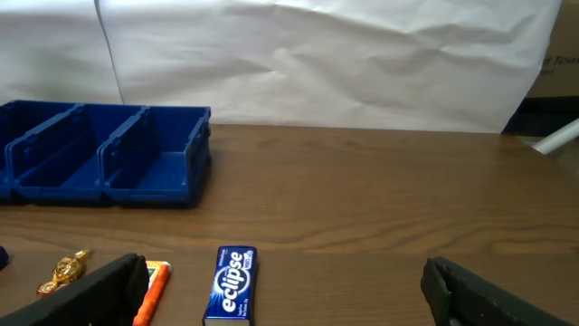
can u tell if the gold candy is left or right of gripper
Reply in plain English.

I'm going with left.

How far do the arm's fingertips sit from the blue pack @ [230, 307]? Reply in plain English.

It measures 167 mm.

Robot, how far forward along the approach axis is the gold candy from your fingertips? Reply in plain English.

I'd say 117 mm.

camera image wise should i go up or down to be aiming at the gold candy
Reply in plain English.

Go down to aim at the gold candy.

